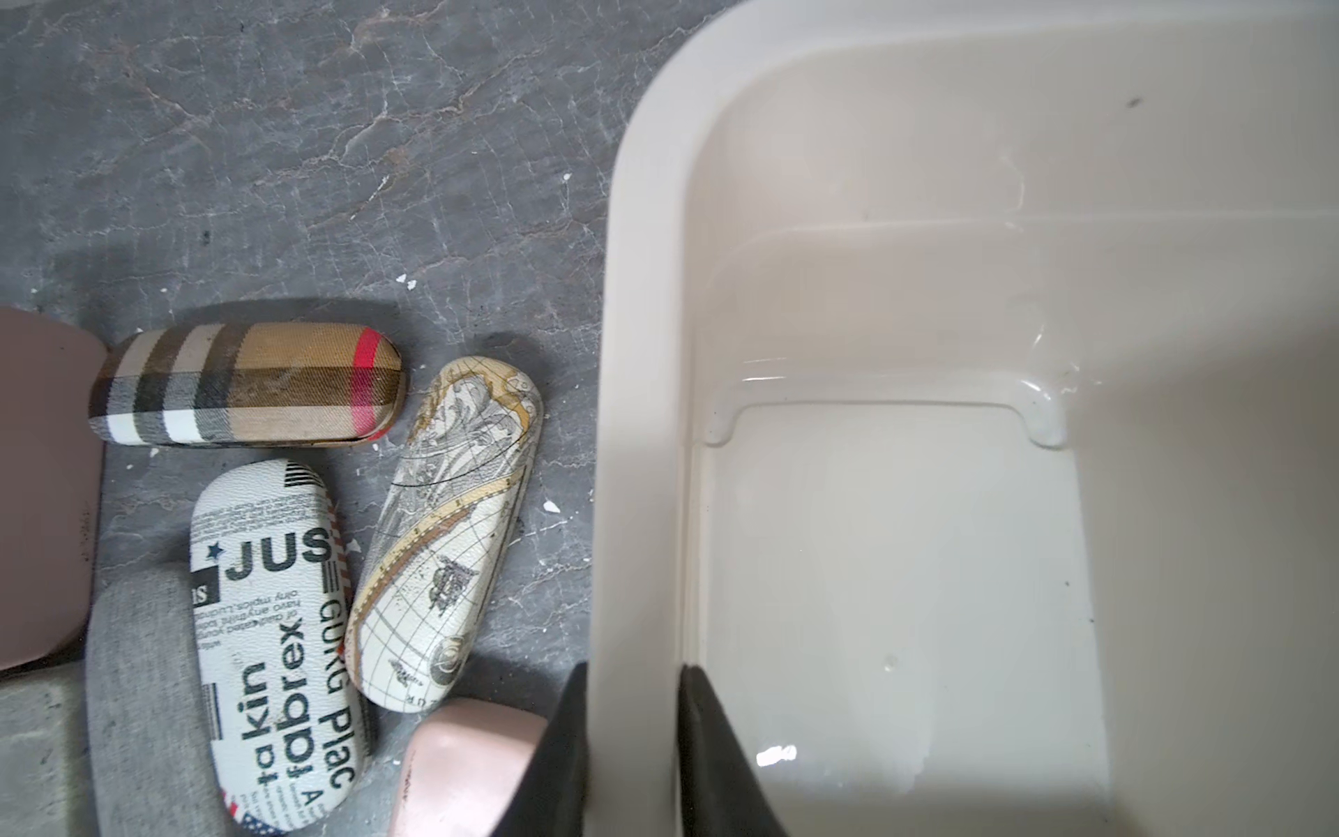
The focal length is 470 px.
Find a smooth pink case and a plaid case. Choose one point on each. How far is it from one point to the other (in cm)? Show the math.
Smooth pink case: pixel (471, 745), depth ≈ 20.5 cm
Plaid case: pixel (272, 385), depth ≈ 22.6 cm
Gap in the image plane ≈ 18.1 cm
Depth gap = 22.6 − 20.5 = 2.1 cm
Total distance = √(gap in the image plane² + depth gap²) = √(18.1² + 2.1²) = 18.2 cm
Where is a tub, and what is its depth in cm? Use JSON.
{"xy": [969, 460], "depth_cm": 21.4}
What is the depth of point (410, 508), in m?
0.217
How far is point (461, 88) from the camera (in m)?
0.281
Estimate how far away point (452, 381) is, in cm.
22.7
